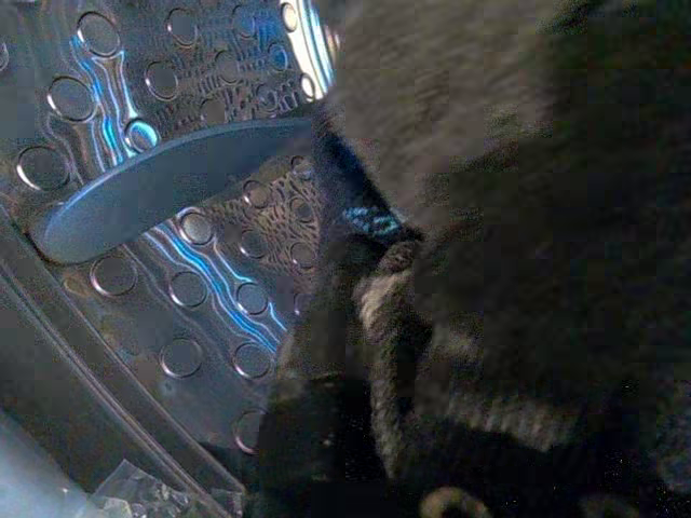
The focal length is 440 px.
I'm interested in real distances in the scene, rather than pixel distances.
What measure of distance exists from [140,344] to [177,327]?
0.031 meters

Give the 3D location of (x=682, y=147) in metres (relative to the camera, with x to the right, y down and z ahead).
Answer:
(0.038, -0.012, 0.049)

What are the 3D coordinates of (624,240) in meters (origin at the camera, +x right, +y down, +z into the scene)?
(0.035, -0.002, 0.054)

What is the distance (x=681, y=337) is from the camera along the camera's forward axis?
5.1 cm

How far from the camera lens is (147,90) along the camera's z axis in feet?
0.920

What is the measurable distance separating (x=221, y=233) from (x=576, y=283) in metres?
0.265

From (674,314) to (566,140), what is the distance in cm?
2.5

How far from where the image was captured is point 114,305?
0.224 meters

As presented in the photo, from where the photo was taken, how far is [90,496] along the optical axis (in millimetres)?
148

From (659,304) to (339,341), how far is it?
4.1 cm

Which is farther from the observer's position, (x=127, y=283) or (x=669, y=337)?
(x=127, y=283)

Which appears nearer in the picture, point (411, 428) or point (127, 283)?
point (411, 428)

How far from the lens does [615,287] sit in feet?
0.177

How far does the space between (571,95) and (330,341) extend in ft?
0.155

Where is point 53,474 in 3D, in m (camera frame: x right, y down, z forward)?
(-0.097, 0.073, 0.143)

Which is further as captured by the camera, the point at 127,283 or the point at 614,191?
the point at 127,283

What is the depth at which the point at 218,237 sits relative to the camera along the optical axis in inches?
11.57

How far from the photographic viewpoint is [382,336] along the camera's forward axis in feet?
0.198

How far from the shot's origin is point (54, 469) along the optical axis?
0.144m

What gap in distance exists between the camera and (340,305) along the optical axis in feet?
0.218

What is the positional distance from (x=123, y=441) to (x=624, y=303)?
0.186 m
